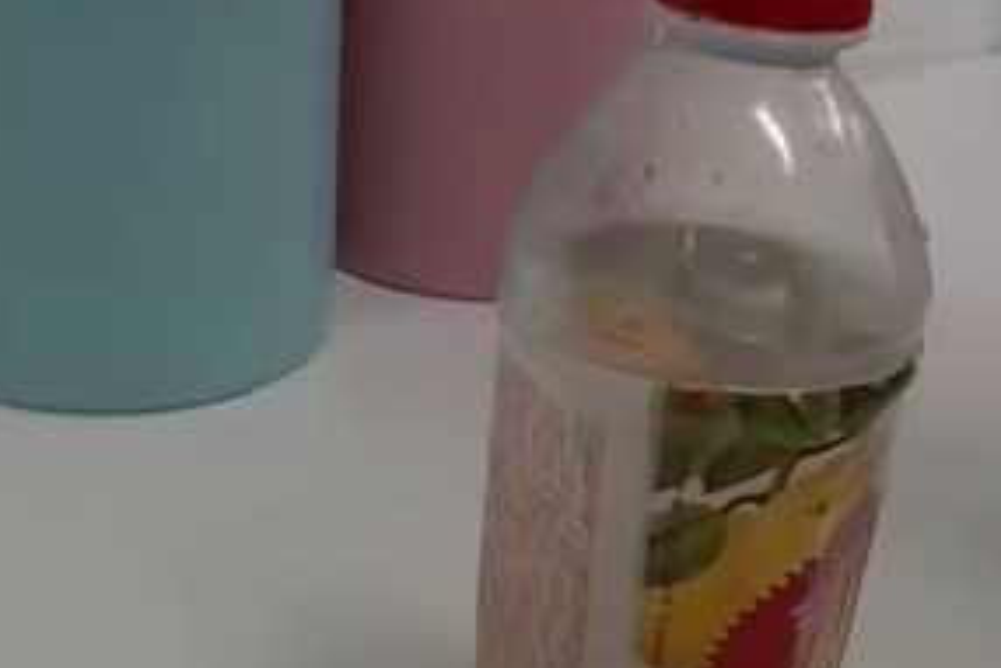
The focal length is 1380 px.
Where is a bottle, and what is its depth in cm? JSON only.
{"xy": [705, 344], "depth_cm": 19.1}
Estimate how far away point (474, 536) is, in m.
0.409
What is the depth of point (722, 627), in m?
0.216
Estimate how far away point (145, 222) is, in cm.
41.6
